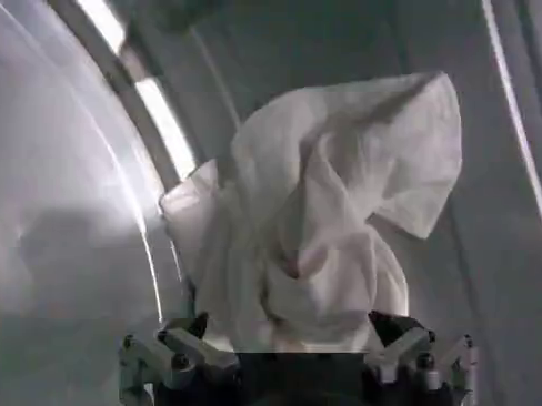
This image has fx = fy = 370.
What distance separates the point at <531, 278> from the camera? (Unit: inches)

10.8 in

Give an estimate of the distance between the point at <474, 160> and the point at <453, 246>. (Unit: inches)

2.8 in

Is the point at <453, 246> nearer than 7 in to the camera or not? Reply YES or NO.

NO

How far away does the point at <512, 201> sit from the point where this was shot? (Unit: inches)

11.3 in

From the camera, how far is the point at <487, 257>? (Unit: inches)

11.2 in

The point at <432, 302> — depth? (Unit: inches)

11.5 in

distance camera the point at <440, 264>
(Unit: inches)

11.5 in

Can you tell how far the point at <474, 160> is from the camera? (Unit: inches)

11.6 in

